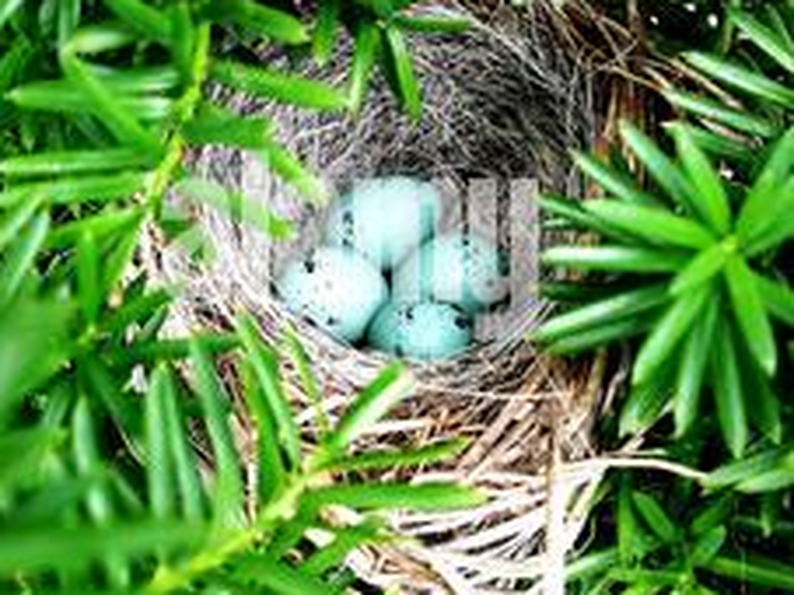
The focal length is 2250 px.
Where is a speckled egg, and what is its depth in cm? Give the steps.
Pixel: (456, 271)
Opposite edges: (393, 278), (505, 271)
Span in pixels = √((505 - 393)² + (278 - 271)²) = 112 px
True span ≈ 1.9 cm
Distance from the camera = focal length × true span / span in pixels = 2250 × 1.9 / 112 = 38.2 cm
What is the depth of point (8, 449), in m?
0.216
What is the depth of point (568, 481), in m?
0.305
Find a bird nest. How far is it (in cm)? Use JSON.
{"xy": [491, 383], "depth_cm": 33.8}
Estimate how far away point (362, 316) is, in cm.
37.5
